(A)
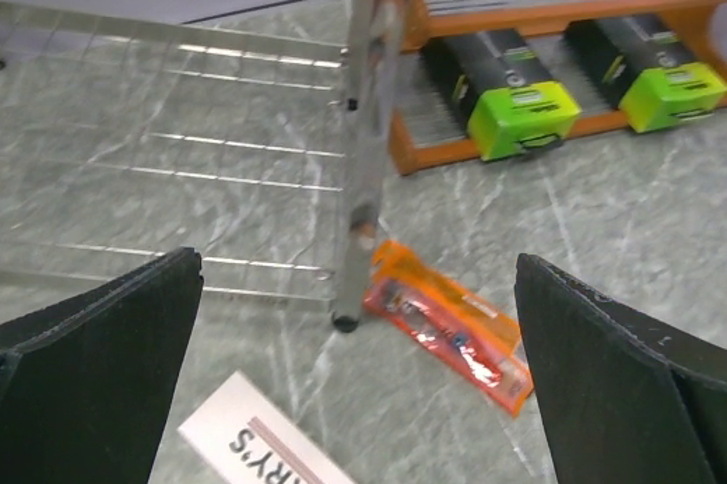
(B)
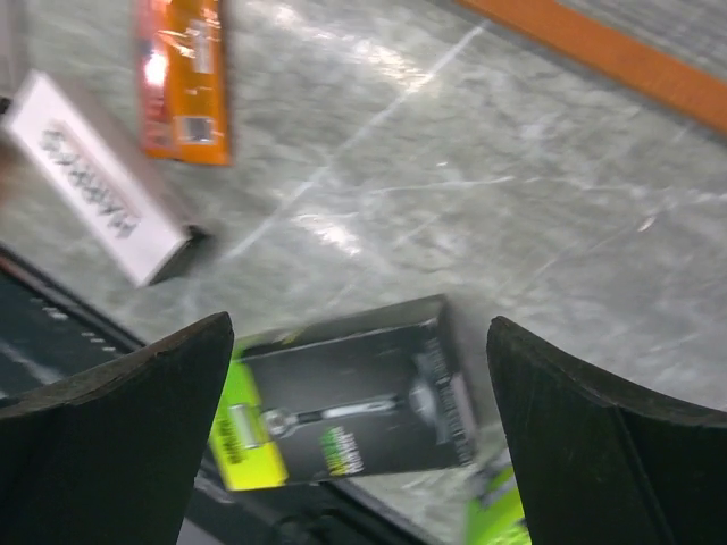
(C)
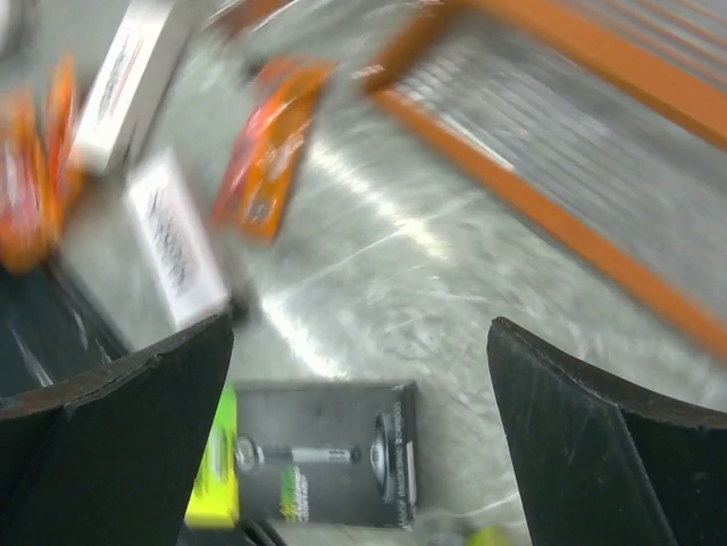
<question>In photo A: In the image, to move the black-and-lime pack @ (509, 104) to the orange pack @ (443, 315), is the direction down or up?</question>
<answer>Down.</answer>
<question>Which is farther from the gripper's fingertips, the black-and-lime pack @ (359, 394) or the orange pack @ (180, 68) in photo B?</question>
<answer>The orange pack.</answer>
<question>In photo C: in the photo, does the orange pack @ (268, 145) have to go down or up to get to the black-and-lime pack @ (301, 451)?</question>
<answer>Down.</answer>
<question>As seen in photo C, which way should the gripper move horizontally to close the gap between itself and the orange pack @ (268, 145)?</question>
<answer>Left.</answer>
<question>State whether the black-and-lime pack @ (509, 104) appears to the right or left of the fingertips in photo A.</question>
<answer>Right.</answer>
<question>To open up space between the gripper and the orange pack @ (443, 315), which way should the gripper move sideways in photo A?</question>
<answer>Left.</answer>
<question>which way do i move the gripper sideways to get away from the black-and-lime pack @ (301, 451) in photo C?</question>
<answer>Right.</answer>
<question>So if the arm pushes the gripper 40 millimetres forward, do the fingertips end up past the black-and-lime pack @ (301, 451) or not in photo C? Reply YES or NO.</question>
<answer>YES.</answer>
